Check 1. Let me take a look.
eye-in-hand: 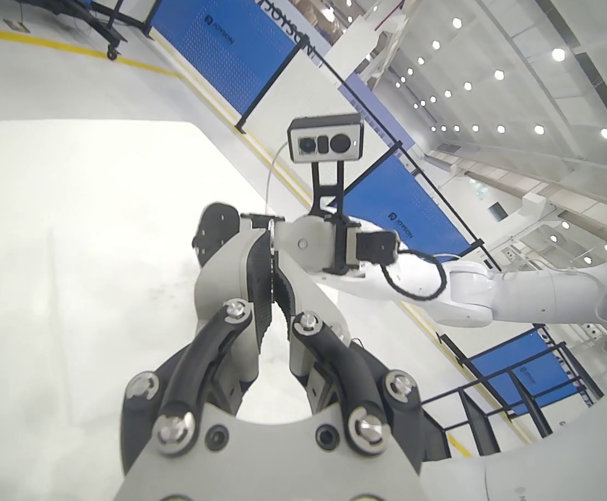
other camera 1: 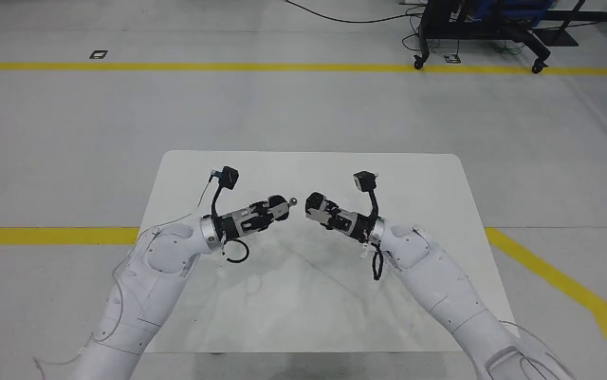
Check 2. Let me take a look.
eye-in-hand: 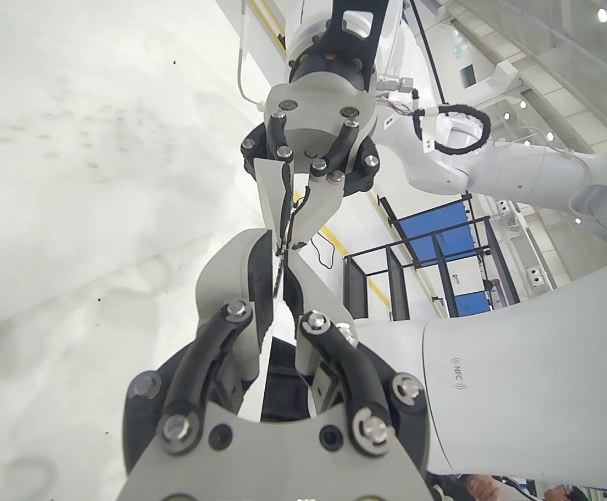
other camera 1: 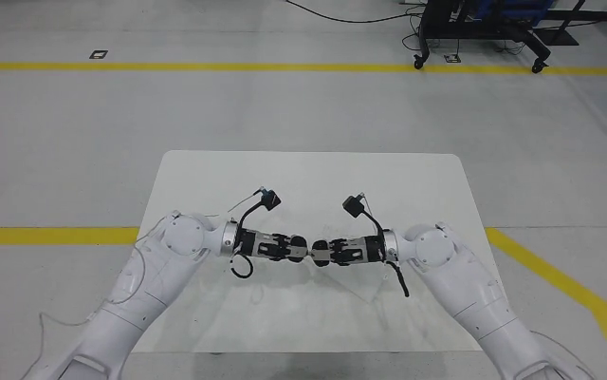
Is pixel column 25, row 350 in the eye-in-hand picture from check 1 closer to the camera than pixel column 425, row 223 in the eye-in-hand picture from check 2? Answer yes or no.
yes
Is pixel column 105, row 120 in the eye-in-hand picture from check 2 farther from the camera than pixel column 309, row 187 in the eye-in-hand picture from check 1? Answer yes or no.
no
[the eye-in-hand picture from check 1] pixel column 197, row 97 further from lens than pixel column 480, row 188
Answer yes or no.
no
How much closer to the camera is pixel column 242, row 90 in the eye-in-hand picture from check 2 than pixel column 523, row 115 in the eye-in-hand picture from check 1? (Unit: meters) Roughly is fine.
4.3 metres
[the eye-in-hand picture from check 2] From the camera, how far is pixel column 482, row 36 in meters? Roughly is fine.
5.1 metres
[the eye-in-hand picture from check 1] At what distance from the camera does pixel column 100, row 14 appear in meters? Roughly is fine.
2.0 metres
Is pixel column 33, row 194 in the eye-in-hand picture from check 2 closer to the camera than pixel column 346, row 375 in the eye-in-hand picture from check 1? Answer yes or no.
no
